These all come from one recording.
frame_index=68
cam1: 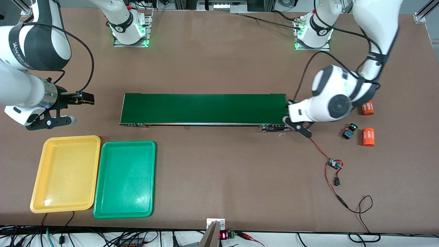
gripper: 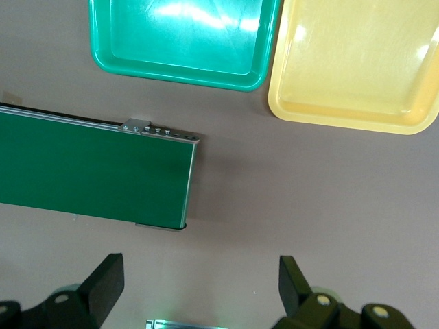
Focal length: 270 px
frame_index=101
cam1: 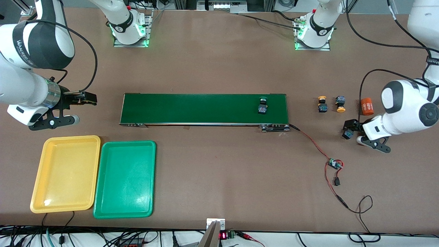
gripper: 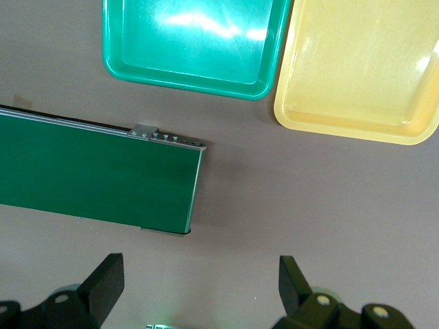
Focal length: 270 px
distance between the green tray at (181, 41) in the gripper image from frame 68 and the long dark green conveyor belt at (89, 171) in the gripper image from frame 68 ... 237 millimeters
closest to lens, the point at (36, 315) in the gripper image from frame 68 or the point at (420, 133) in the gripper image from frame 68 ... the point at (36, 315) in the gripper image from frame 68
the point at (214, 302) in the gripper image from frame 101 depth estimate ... 598 millimeters
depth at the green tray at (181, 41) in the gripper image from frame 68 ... 387 millimeters
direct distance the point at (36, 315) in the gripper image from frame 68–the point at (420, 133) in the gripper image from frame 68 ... 544 millimeters
